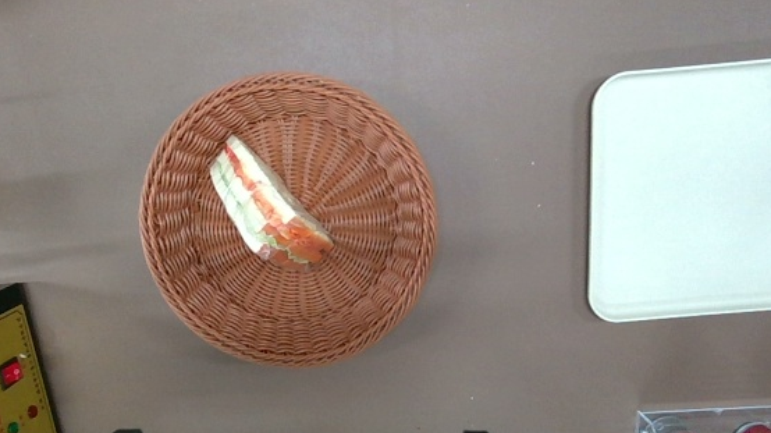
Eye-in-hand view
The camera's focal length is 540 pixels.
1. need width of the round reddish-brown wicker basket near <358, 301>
0.292 meters
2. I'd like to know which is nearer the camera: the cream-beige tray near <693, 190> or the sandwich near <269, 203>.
The sandwich
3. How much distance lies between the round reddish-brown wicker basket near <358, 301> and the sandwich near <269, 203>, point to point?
0.165 meters
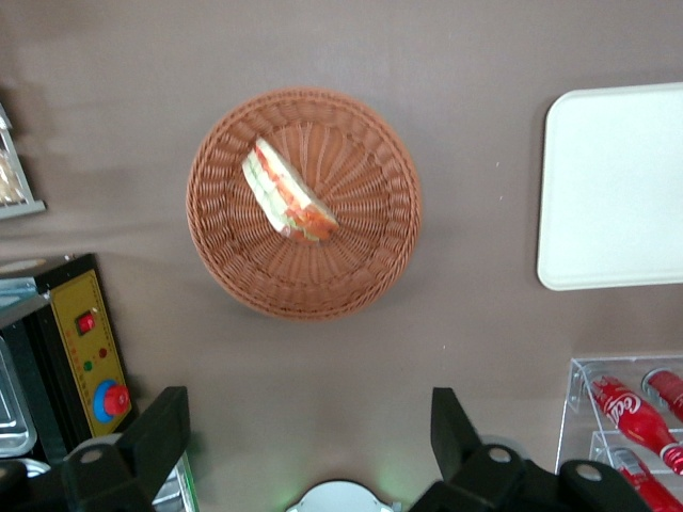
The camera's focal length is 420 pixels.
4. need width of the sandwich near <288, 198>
0.055 meters
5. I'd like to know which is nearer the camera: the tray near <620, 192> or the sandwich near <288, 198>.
The sandwich
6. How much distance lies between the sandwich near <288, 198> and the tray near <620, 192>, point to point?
0.446 meters
